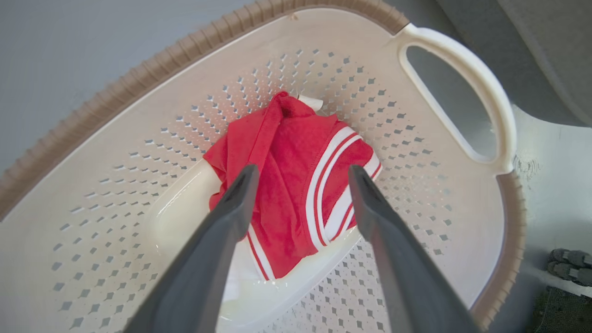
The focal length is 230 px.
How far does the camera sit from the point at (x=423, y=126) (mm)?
157
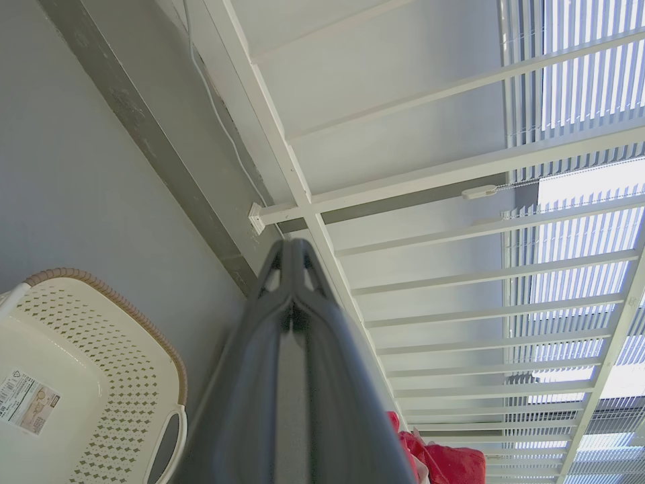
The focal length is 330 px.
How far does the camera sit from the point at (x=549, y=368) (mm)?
1478
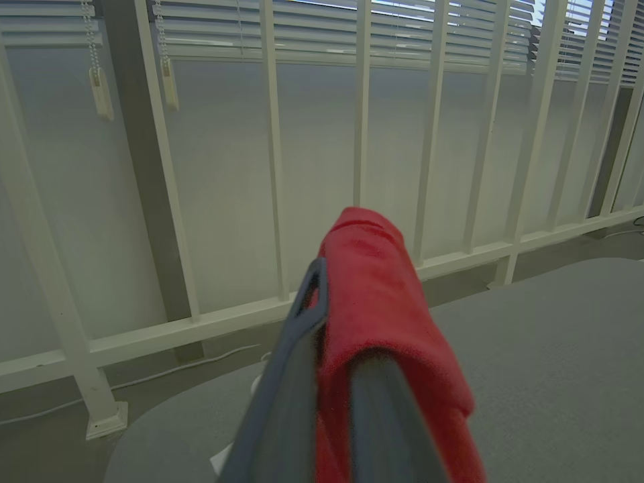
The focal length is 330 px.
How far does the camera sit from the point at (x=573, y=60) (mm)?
983
